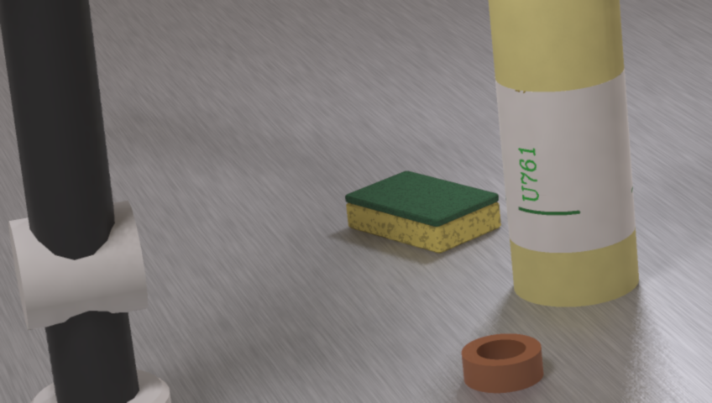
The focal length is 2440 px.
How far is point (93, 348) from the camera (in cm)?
149.2
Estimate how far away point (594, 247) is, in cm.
166.3
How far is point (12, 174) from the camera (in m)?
2.08
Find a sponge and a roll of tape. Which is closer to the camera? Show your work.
Sponge: pixel (423, 211), depth: about 180.8 cm
Roll of tape: pixel (502, 363), depth: about 155.1 cm
Compare the depths: 155.1 < 180.8
Answer: roll of tape
